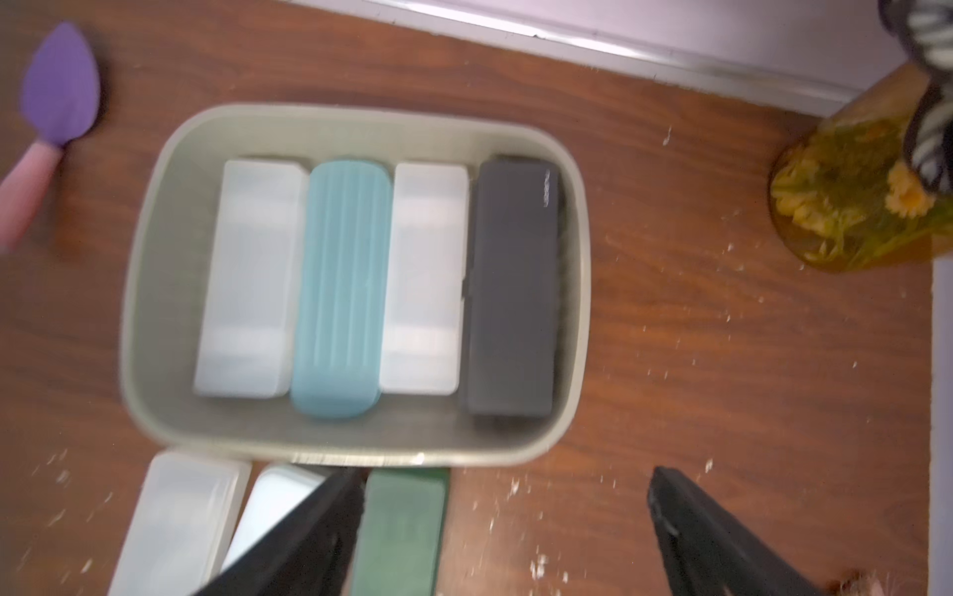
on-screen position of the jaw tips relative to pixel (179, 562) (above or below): above
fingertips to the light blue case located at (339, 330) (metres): 0.246
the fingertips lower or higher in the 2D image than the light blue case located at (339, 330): lower
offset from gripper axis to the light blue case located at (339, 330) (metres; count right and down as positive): -0.136, 0.069
